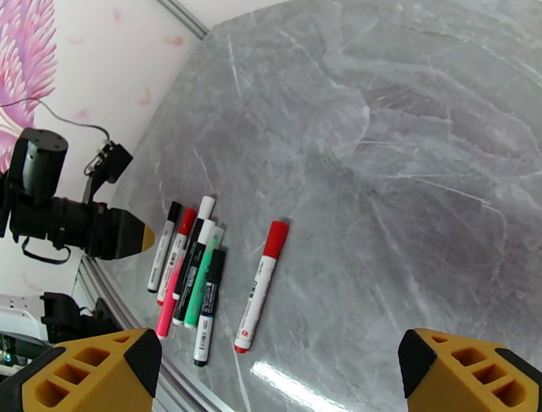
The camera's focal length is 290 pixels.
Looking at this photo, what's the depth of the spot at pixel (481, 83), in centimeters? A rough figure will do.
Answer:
Approx. 23 cm
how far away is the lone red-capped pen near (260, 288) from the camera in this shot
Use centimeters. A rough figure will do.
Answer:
Approx. 28 cm
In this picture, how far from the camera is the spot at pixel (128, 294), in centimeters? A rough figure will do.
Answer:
Approx. 43 cm
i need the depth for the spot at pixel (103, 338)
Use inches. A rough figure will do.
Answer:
Approx. 3 in
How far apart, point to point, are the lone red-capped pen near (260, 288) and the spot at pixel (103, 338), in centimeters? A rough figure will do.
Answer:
Approx. 22 cm
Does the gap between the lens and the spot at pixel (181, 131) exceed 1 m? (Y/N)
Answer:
N
